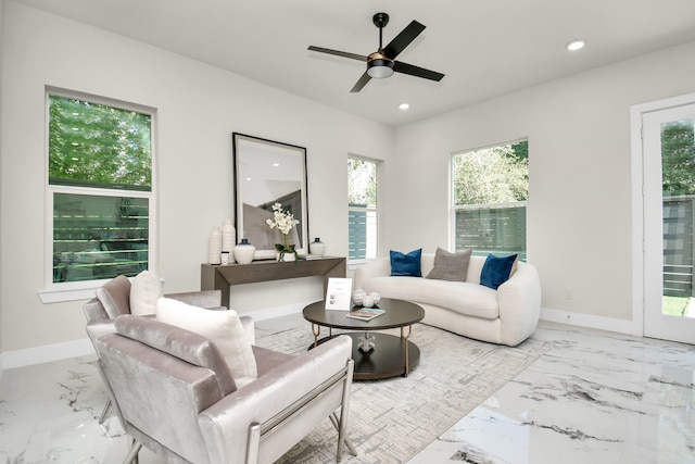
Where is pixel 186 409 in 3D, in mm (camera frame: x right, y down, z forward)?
(-497, 546, 1047)

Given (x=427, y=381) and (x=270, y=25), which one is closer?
(x=427, y=381)

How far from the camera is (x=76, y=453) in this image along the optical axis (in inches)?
65.1

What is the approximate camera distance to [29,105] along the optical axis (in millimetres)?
2805

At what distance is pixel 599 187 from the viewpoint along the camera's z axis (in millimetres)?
3785

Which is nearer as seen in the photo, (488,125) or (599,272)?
(599,272)

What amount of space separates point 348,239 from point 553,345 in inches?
117

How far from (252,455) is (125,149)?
11.1 ft

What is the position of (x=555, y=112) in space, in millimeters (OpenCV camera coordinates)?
(2523, -1449, 4121)

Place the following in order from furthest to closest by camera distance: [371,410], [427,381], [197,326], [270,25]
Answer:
1. [270,25]
2. [427,381]
3. [371,410]
4. [197,326]

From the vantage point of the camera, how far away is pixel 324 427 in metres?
1.89

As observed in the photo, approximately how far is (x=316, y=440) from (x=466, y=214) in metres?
4.08

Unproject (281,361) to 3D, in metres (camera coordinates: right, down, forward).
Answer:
(-0.34, 0.68, 1.78)

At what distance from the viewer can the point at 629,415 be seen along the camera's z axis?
6.50 feet

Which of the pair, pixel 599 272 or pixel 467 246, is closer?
pixel 599 272

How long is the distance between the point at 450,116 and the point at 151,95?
13.0 feet

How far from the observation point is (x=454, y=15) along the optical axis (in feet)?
9.51

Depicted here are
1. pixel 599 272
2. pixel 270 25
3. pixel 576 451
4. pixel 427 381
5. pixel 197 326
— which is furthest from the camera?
pixel 599 272

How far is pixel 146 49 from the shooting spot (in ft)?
11.1

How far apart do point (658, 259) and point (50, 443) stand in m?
4.99

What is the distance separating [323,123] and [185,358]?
4315 mm

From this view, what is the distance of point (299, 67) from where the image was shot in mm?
3846

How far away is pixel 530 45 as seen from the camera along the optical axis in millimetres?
3354
